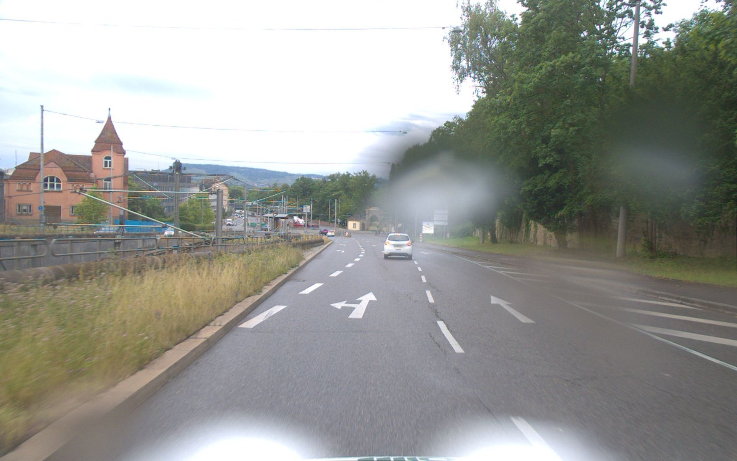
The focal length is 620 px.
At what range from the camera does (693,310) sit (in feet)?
44.1

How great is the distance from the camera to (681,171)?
820 inches

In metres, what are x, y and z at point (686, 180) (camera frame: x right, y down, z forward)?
(10.51, -1.48, 20.88)

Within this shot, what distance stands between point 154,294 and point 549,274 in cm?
1817

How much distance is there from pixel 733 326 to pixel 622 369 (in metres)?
5.15

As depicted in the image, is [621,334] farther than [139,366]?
Yes

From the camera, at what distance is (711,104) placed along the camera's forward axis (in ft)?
67.4

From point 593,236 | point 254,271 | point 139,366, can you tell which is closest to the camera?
point 139,366

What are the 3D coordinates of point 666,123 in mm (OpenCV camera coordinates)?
(10073, -3375, 21348)

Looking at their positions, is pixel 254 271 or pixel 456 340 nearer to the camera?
pixel 456 340

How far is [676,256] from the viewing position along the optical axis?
2791 centimetres

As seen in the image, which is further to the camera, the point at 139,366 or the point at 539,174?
the point at 539,174

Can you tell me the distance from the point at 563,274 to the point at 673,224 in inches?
247

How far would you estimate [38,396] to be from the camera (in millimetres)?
4775

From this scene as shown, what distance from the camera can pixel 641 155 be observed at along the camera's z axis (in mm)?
22052

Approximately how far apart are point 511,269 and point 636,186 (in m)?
7.85

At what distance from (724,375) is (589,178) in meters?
22.4

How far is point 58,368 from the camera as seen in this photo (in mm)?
5175

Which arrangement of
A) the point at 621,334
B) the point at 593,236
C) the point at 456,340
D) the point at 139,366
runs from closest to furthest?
the point at 139,366 < the point at 456,340 < the point at 621,334 < the point at 593,236

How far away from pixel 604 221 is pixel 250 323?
31.3 metres

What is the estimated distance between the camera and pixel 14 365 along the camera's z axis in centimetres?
541

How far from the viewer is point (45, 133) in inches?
2284

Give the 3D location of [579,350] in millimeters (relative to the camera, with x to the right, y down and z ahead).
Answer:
(2845, 1629, 8587)
